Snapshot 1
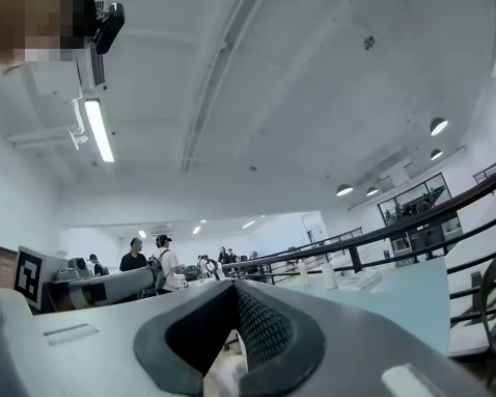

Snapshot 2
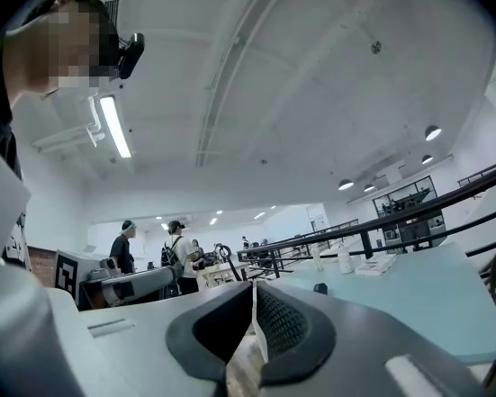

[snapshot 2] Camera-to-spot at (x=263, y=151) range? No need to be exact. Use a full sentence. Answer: Relative to the camera, the spot at (x=263, y=151) sits at a depth of 13 ft.
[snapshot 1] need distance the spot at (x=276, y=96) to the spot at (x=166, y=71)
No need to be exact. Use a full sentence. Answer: A string stretched from the spot at (x=276, y=96) to the spot at (x=166, y=71) would measure 6 ft.
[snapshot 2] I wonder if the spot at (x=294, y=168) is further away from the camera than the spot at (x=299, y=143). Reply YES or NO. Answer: YES
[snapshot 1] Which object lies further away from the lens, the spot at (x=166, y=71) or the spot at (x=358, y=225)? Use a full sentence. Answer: Between the spot at (x=166, y=71) and the spot at (x=358, y=225), the more distant from the lens is the spot at (x=358, y=225).
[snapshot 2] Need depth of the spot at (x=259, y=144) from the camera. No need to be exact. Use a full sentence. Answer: From the lens, the spot at (x=259, y=144) is about 12 ft away.
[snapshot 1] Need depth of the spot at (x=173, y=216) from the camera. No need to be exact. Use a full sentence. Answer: From where the picture was taken, the spot at (x=173, y=216) is about 11 ft away.
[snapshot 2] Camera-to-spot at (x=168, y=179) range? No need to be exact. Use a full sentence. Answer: The photo places the spot at (x=168, y=179) at a depth of 11 ft.
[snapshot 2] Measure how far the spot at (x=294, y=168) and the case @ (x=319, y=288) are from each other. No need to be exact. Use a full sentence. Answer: The spot at (x=294, y=168) and the case @ (x=319, y=288) sit about 16 ft from each other.
